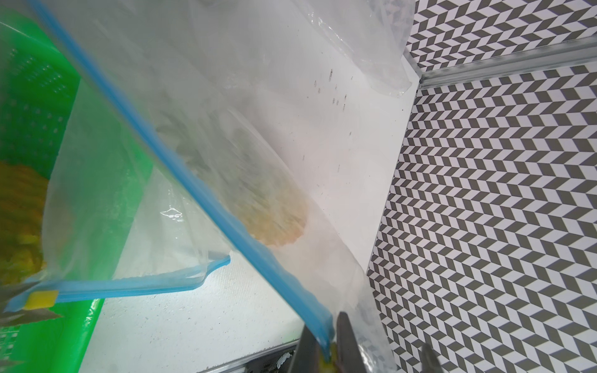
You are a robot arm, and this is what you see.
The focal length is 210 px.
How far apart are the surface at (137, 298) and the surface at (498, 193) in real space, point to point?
71.9 centimeters
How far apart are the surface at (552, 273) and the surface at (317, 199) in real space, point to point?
48.9 centimeters
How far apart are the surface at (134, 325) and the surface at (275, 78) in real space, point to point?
39.9 centimeters
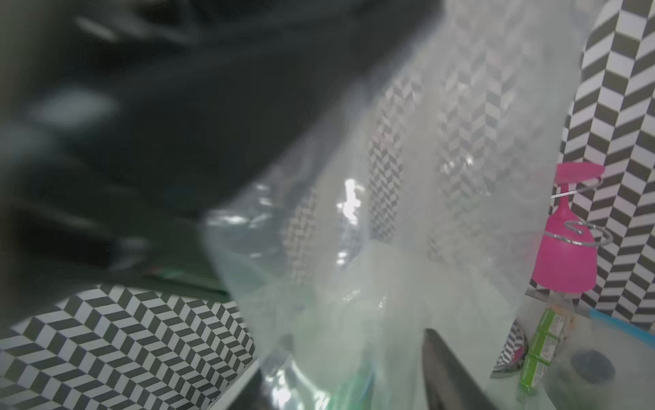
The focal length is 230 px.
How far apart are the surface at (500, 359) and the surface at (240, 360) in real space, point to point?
47.9 centimeters
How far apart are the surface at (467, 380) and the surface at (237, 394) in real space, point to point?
6.6 centimeters
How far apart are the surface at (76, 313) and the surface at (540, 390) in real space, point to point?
75.6 centimeters
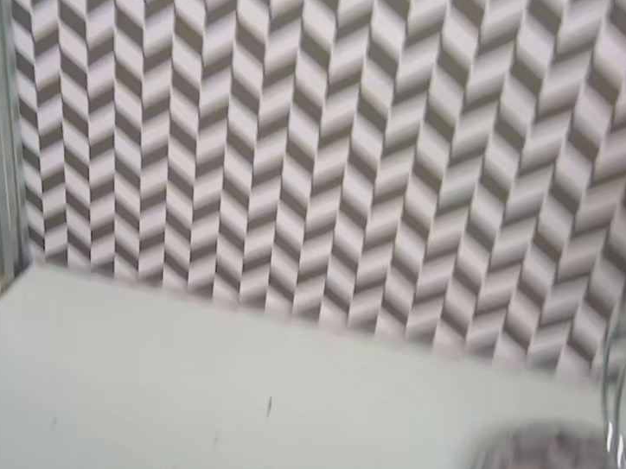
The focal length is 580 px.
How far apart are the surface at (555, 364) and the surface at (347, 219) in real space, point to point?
20.7 centimeters
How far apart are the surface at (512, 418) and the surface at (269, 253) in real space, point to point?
21.0 centimeters
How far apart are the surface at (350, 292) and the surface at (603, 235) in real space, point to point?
19.2 centimeters
